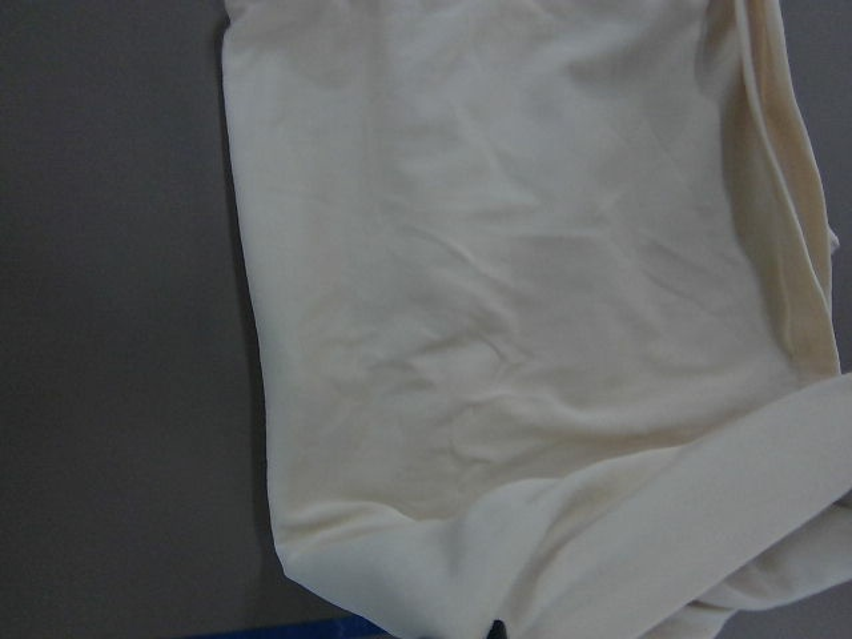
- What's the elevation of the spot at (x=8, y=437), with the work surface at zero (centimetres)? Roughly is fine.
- Approximately 0cm.
